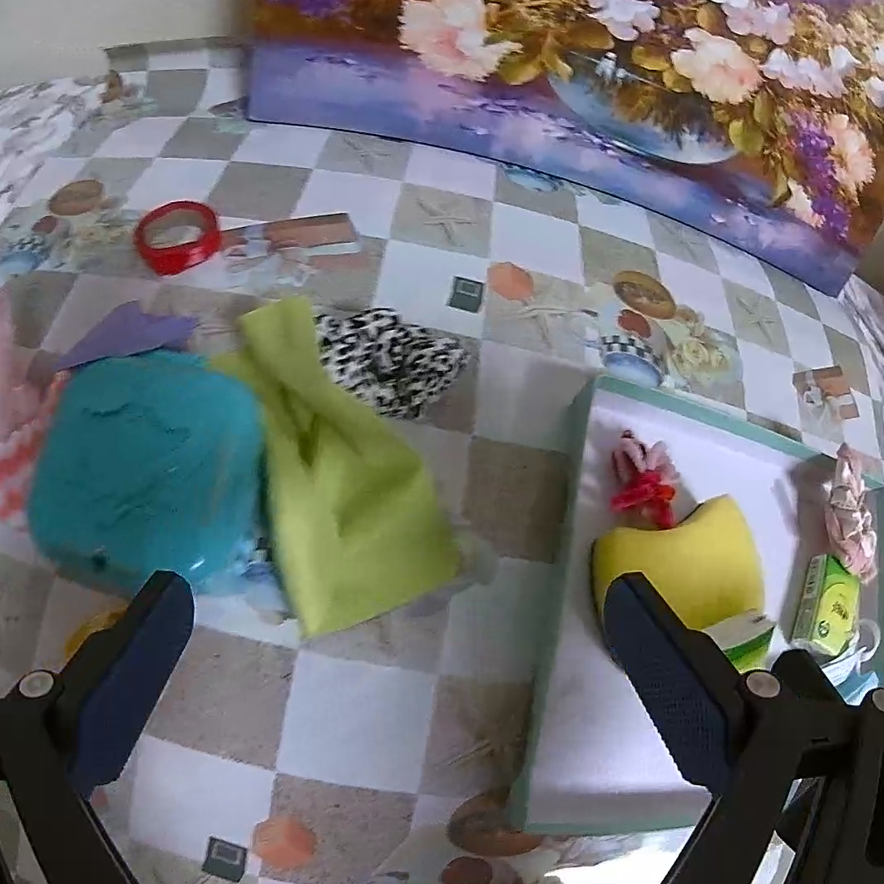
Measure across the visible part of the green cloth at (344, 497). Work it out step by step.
True size ≈ 15.1 cm
Opposite edges: (269, 305), (388, 610)
Size in the image = √((388 - 269)² + (610 - 305)²) = 327 px
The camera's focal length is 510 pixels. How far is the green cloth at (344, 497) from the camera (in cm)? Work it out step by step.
Depth = focal length × true size / size in the image = 510 × 15.1 / 327 = 23.6 cm
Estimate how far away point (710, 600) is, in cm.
20.9
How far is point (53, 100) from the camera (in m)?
0.366
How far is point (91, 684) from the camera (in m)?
0.065
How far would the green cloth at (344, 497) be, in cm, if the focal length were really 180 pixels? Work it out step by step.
Depth = focal length × true size / size in the image = 180 × 15.1 / 327 = 8.3 cm
